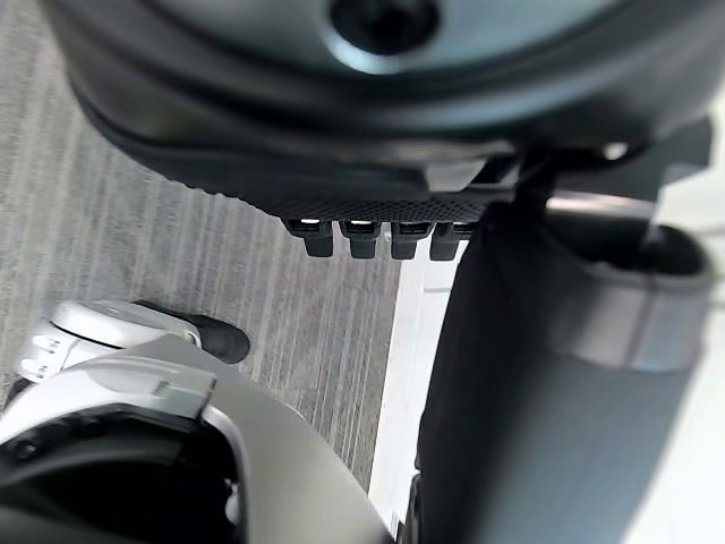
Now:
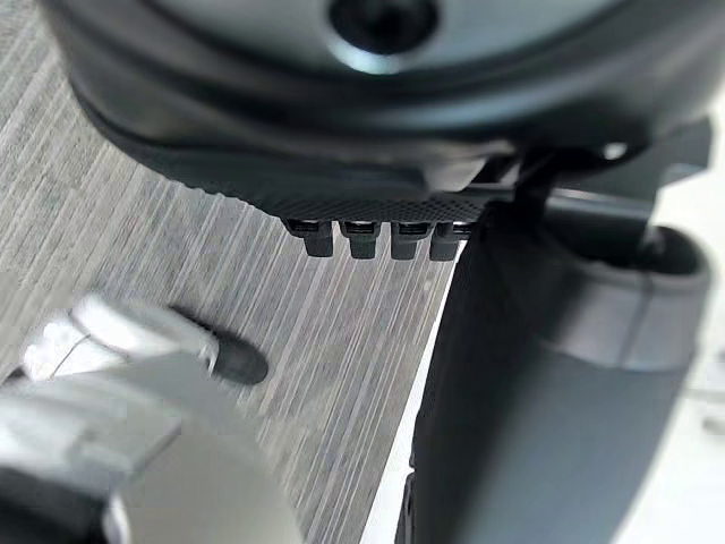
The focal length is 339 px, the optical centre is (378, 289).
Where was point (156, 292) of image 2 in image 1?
[117, 291]
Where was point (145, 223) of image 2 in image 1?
[85, 226]
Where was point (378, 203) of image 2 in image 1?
on the gripper
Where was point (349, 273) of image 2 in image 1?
hidden
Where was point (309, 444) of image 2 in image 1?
[306, 404]
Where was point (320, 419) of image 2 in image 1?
[310, 380]
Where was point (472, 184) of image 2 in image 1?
on the gripper
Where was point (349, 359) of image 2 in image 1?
[326, 320]
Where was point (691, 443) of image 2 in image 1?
hidden
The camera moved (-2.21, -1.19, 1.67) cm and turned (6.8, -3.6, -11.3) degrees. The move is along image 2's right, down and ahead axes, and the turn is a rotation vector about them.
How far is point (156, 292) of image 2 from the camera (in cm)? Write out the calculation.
Match in image 1: (117, 291)
Lens distortion: small
Without the rotation = (117, 291) rotated by (-6.8, 3.6, 11.3) degrees = (150, 283)
Disparity in y = 283 - 292 = -9 px, too small to triangulate
Depth ≈ 52.1 cm
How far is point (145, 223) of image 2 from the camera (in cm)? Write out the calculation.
Match in image 1: (85, 226)
Lens distortion: small
Without the rotation = (85, 226) rotated by (-6.8, 3.6, 11.3) degrees = (139, 219)
Disparity in x = 139 - 145 = -6 px, too small to triangulate
Depth ≈ 51.5 cm
